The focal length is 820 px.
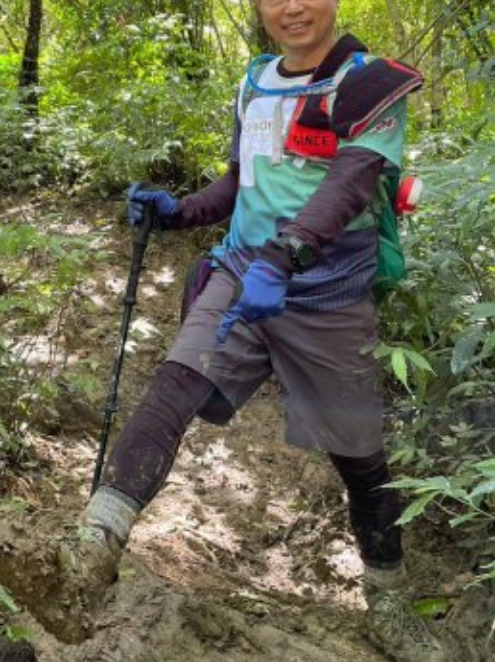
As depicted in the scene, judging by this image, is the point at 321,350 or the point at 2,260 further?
the point at 2,260

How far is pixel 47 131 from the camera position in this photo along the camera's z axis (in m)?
7.46

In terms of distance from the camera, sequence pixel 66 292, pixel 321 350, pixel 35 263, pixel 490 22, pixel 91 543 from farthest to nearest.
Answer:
pixel 35 263
pixel 66 292
pixel 490 22
pixel 321 350
pixel 91 543

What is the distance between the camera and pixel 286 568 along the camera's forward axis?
363 centimetres

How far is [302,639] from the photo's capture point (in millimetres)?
2928

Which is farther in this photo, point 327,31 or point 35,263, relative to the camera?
point 35,263

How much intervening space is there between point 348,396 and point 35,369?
1910 mm

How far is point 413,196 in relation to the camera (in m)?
2.83

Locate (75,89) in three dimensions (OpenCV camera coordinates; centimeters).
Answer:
(-197, -277, 905)

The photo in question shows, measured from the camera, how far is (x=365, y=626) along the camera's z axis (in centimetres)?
309

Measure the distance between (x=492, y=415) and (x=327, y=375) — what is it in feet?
3.61

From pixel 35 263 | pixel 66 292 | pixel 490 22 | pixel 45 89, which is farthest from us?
pixel 45 89

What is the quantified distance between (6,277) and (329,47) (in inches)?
91.8

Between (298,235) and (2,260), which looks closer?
(298,235)

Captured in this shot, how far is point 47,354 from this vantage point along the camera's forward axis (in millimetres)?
4658

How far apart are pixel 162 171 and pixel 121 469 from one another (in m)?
4.74

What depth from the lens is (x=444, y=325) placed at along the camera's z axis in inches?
133

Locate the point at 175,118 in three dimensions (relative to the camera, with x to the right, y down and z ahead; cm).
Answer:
(-61, -183, 684)

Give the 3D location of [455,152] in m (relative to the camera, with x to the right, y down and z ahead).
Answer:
(1.25, -1.07, 4.90)

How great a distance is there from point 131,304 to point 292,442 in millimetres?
913

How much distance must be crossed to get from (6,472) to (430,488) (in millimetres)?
2135

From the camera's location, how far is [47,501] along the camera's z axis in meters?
3.53

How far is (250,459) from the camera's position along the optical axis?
14.9ft
